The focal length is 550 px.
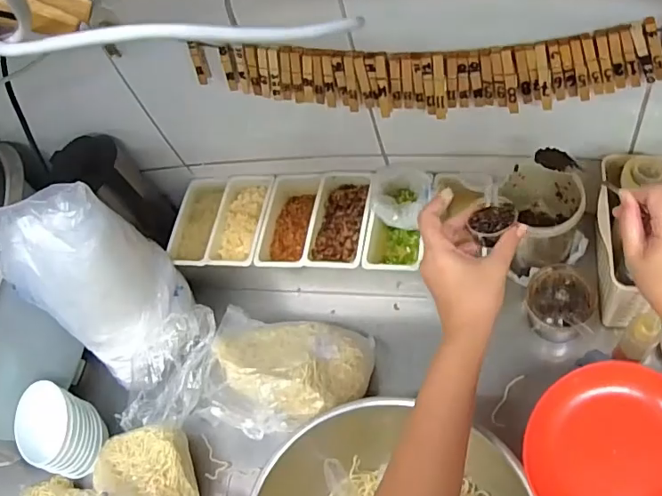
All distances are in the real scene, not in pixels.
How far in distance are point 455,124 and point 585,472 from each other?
418 millimetres

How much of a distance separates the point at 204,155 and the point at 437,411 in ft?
1.763

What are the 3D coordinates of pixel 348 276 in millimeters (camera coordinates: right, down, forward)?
(24, 38, 747)

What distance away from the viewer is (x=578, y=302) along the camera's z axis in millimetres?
591

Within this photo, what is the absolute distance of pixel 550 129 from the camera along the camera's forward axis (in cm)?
58.3

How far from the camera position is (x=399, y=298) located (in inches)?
28.05

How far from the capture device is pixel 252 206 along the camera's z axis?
2.494ft

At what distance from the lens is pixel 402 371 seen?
67.2 centimetres

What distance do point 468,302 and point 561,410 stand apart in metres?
0.125

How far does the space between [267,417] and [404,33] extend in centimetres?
42.9

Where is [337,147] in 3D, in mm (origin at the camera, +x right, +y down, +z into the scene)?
(5, -135, 743)

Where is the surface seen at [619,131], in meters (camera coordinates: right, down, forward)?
(0.319, -0.142, 0.554)

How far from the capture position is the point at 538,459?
423 mm

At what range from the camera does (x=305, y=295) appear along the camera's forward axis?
762 millimetres

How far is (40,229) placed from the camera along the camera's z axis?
1.732ft

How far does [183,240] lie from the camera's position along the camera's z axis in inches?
29.92
